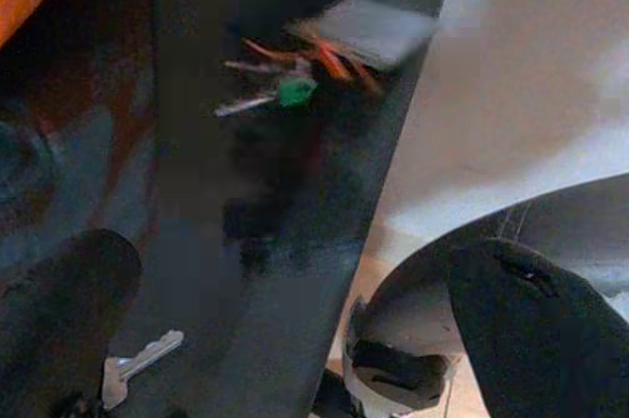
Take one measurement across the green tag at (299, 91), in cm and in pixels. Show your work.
True size ≈ 1.7 cm
Edges: (278, 91), (312, 91)
Size in pixels = 312 - 278 = 34 px
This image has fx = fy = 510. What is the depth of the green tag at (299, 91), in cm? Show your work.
Depth = focal length · true size / size in pixels = 510 · 1.7 / 34 = 25.5 cm
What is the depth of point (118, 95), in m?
0.26
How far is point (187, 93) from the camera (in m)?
0.26
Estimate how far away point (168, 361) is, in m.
0.20
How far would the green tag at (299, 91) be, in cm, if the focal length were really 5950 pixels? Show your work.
Depth = focal length · true size / size in pixels = 5950 · 1.7 / 34 = 297.5 cm
